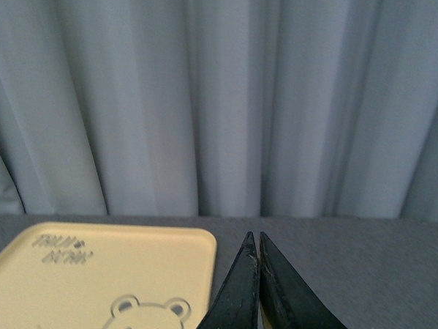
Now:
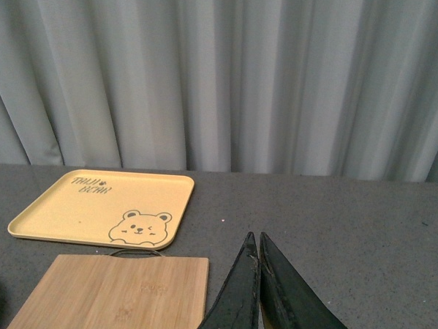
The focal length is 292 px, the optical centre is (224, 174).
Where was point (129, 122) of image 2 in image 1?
[117, 153]
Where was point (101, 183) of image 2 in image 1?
[77, 244]
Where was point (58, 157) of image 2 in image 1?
[14, 203]
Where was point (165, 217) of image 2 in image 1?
[180, 310]
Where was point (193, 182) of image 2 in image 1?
[214, 239]
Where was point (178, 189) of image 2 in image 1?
[193, 252]
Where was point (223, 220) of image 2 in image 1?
hidden
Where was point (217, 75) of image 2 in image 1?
[249, 82]
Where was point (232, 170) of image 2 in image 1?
[261, 213]
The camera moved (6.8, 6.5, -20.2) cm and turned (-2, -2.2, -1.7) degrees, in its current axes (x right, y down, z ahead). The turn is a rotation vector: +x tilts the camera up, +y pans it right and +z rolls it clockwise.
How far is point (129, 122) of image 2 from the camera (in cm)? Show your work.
In image 1: (117, 153)
Lens distortion: small
With the camera's turn undone = (117, 153) rotated by (2, 2.2, 1.7) degrees = (130, 140)
Shift in y = 140 - 122 = 18 px
Pixels from centre = 140 - 174 = -34 px
Depth = (focal length · move down - pixels from centre · move ahead) / shift = (292 · 6.5 - (-34) · (-20.2)) / 18 = (1898 - 686.8) / 18 = 1211.2 / 18 = 67.3 cm
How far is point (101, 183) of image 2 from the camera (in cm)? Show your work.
In image 1: (77, 244)
Lens distortion: small
With the camera's turn undone = (77, 244) rotated by (2, 2.2, 1.7) degrees = (90, 228)
Shift in y = 228 - 183 = 45 px
Pixels from centre = 228 - 174 = 54 px
Depth = (focal length · move down - pixels from centre · move ahead) / shift = (292 · 6.5 - 54 · (-20.2)) / 45 = (1898 - (-1090.8)) / 45 = 2988.8 / 45 = 66.4 cm
